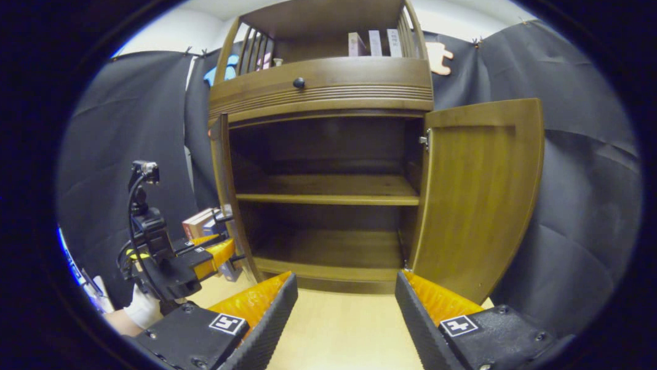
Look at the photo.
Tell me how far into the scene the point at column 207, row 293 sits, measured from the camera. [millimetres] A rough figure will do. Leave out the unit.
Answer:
549
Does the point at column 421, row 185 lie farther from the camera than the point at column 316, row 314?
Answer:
No
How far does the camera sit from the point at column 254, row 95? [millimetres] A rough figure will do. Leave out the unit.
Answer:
429
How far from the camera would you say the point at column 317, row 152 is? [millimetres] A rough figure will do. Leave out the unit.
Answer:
803
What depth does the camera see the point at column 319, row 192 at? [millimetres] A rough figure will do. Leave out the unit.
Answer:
532
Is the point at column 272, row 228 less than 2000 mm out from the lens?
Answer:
Yes
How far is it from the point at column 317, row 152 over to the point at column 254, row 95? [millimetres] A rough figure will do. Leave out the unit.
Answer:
416
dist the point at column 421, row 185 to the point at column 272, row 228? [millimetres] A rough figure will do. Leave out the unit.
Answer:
711
